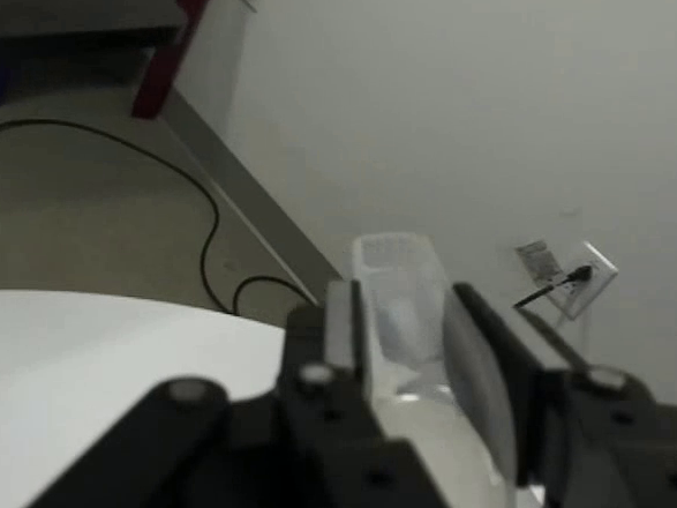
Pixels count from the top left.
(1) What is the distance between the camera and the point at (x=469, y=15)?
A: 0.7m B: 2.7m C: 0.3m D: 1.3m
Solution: D: 1.3m
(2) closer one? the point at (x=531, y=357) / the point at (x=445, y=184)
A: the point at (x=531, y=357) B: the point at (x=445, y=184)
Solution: A: the point at (x=531, y=357)
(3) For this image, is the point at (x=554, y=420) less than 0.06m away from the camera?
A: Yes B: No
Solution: B: No
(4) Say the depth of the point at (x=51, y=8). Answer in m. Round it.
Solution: 0.4m
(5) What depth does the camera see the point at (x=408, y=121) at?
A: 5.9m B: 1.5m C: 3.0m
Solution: B: 1.5m
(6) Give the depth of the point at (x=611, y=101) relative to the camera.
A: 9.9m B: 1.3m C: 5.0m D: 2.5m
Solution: B: 1.3m
